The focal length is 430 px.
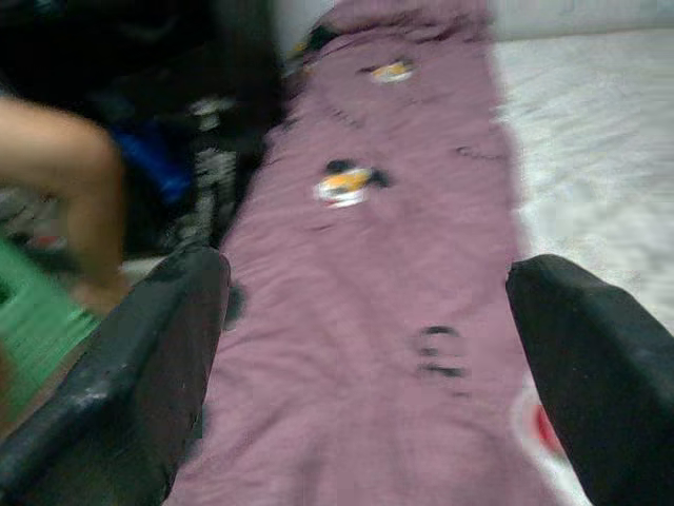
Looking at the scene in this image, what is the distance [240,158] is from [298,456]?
31.90 inches

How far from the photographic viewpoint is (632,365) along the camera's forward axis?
60mm

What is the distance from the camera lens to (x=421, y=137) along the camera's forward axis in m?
0.79

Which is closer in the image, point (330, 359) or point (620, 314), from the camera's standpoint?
point (620, 314)

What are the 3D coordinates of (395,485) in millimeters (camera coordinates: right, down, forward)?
(43, 178, 323)

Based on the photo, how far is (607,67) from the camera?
96.9 centimetres

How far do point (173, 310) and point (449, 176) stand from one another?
65.6cm

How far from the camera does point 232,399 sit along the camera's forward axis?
437 mm

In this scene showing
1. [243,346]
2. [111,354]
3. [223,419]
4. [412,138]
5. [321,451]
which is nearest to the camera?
[111,354]

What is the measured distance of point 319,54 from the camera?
3.897 feet

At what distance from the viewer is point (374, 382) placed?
0.40 m

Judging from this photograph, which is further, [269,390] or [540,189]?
[540,189]

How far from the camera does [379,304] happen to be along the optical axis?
1.646 feet

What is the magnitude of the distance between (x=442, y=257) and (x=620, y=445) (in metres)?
0.48

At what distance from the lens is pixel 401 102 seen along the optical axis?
0.91 meters

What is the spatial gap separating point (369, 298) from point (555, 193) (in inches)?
14.29

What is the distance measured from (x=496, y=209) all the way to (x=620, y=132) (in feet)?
1.19

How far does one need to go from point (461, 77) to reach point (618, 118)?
1.055ft

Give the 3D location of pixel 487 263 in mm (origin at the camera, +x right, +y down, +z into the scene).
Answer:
(180, 17, 519)

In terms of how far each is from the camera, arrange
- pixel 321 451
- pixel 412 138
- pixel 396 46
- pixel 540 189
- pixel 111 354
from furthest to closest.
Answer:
pixel 396 46 → pixel 412 138 → pixel 540 189 → pixel 321 451 → pixel 111 354

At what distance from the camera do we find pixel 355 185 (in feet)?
2.32

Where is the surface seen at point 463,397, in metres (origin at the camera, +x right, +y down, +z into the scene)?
(0.117, 0.139, 0.400)

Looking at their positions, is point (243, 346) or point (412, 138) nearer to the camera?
point (243, 346)
